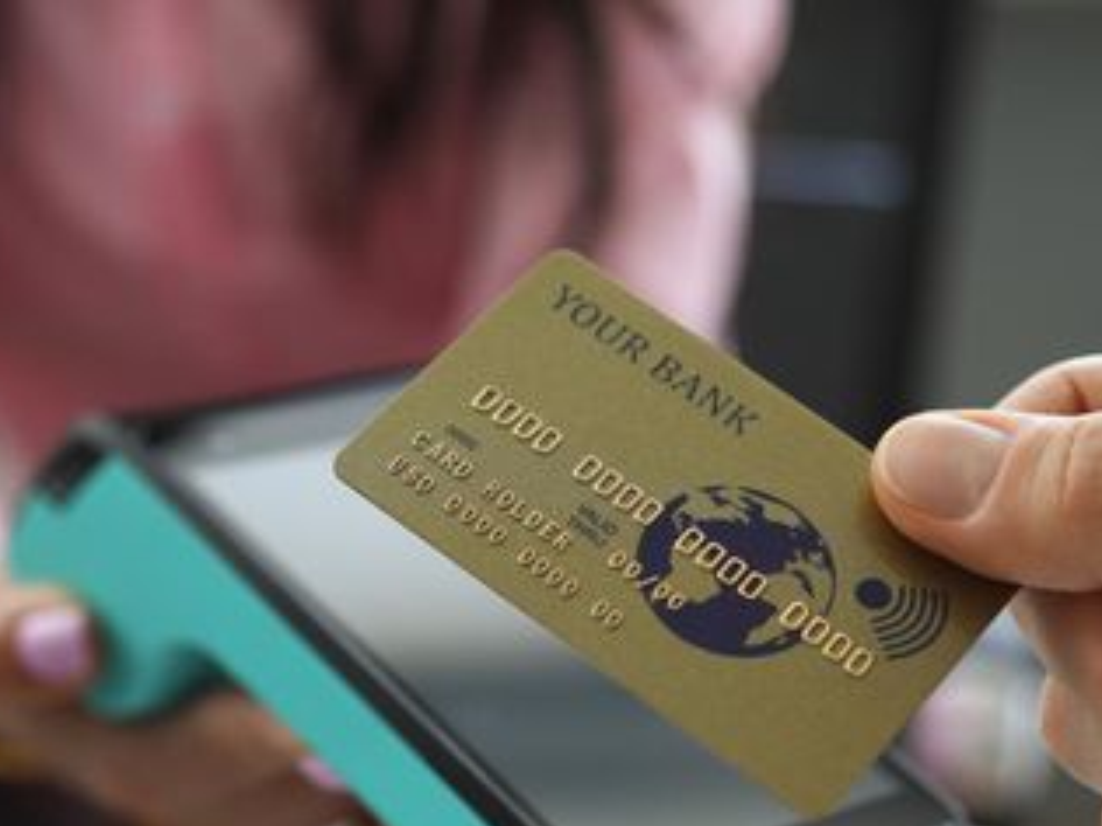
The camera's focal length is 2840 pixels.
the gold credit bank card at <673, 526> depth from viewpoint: 391 mm.
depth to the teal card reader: 465 mm.
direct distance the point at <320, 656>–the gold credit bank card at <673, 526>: 94 mm.
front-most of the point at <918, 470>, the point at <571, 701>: The point at <918, 470>.
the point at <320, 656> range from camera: 467 mm.
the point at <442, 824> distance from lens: 449 mm.
